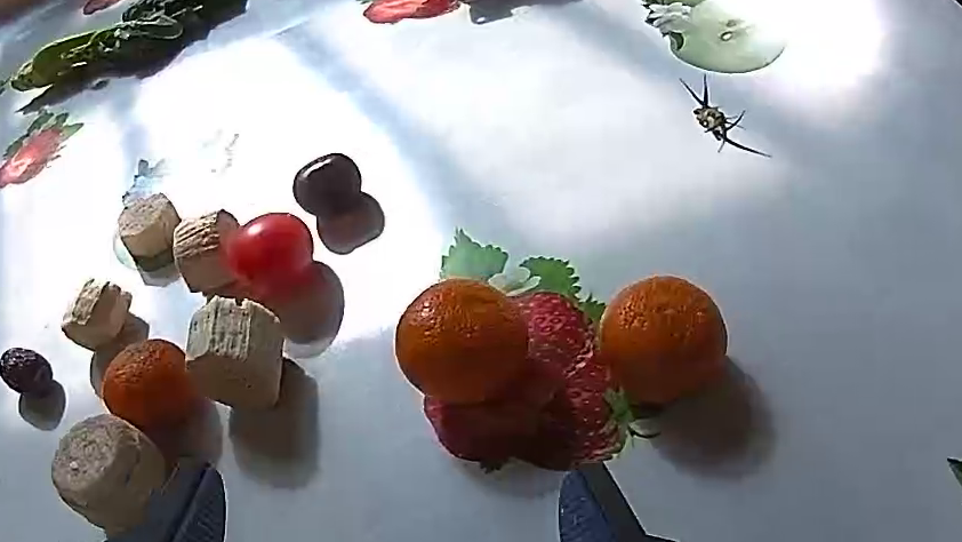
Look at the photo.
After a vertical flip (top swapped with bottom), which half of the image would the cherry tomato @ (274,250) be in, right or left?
left
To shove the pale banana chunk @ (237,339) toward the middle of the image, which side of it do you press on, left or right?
left
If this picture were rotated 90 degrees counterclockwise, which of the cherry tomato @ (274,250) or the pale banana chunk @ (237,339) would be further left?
the cherry tomato
